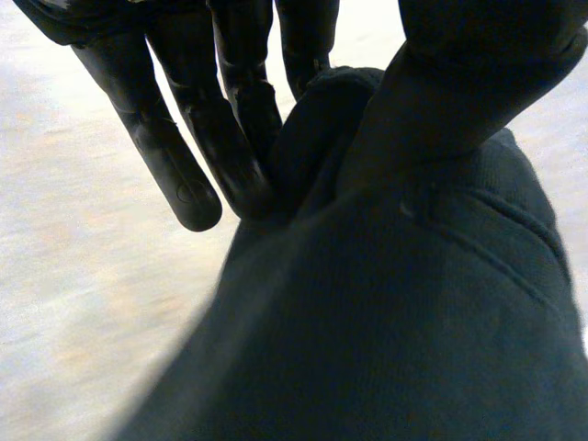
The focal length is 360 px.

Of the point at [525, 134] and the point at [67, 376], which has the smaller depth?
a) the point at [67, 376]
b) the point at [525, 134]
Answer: a)
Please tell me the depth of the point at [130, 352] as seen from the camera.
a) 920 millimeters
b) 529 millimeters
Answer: b)
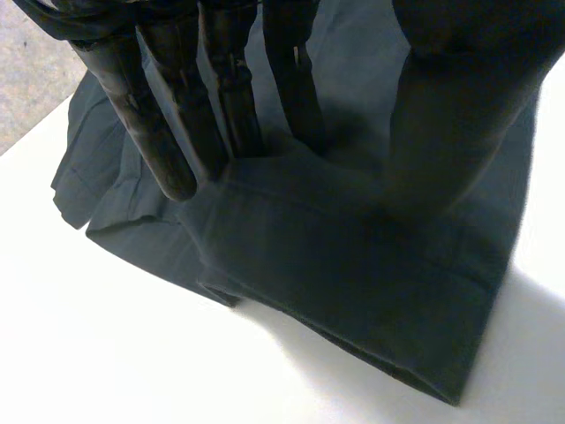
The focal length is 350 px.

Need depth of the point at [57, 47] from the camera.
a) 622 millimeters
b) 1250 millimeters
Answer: a)
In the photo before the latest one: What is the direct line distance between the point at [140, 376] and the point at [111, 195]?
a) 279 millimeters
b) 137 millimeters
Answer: a)
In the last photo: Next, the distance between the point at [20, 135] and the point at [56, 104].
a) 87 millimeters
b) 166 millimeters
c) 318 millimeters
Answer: a)
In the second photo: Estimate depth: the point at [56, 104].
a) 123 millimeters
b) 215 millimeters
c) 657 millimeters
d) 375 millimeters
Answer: c)
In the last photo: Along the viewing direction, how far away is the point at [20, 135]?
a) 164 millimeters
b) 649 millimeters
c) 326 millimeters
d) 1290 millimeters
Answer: b)
